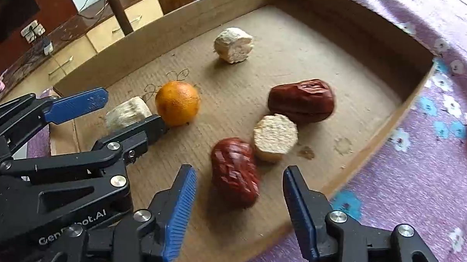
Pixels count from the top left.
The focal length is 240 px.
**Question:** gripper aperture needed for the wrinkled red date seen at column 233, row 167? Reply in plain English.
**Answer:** That'd be about 0.027 meters.

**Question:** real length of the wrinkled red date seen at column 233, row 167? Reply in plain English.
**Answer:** About 0.042 meters, I think.

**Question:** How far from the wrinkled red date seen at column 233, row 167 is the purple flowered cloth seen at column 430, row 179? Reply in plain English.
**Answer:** roughly 0.151 meters

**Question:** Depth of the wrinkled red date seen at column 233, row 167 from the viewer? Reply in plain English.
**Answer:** The depth is 0.134 meters.

